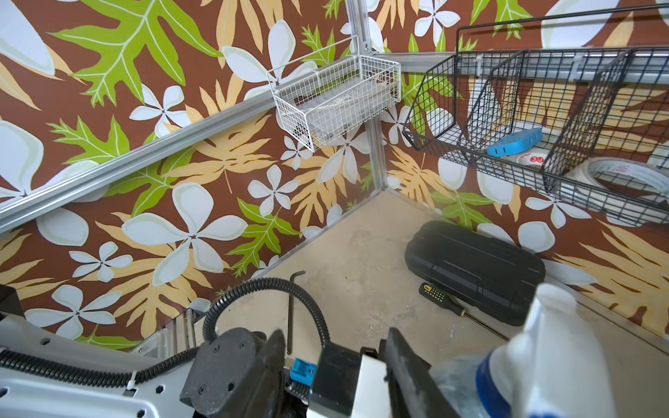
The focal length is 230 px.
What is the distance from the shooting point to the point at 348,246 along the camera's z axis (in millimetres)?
698

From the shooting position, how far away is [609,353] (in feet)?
1.276

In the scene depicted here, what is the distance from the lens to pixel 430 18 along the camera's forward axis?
0.458 meters

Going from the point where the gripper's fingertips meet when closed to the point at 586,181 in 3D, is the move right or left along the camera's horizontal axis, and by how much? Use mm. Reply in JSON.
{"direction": "right", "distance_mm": 291}

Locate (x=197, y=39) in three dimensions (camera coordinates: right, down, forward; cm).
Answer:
(-26.1, -30.4, 45.2)

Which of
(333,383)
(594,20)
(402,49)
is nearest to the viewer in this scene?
(333,383)

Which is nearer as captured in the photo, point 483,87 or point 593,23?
point 593,23

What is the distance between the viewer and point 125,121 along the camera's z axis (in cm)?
44.2

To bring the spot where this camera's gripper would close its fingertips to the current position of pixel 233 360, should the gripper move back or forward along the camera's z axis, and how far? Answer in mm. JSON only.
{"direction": "forward", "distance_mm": 91}

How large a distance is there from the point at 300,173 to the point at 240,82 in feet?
0.874

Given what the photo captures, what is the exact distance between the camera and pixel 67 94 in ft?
1.278

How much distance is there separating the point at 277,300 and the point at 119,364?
16.88 inches

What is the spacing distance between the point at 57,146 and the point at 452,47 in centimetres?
73.3

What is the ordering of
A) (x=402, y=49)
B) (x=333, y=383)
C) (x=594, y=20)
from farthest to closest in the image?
(x=402, y=49) → (x=594, y=20) → (x=333, y=383)

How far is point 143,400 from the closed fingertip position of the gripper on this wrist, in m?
0.220

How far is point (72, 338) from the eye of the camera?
1.783ft

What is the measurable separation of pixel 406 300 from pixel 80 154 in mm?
700

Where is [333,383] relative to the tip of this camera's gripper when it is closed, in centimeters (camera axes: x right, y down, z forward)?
(0.0, 4.3, 3.9)

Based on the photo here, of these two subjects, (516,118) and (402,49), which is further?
(402,49)

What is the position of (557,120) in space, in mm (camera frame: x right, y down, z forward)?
(355, -130, 371)

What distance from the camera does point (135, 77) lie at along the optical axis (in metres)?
0.426

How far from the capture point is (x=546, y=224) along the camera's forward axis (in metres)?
0.473

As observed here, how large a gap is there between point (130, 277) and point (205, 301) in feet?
0.669

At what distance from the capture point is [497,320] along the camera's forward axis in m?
0.460

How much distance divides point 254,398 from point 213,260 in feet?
2.239

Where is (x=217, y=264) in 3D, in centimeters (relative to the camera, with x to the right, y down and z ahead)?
(-33.1, 14.9, 67.2)

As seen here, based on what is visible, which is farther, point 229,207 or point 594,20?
point 229,207
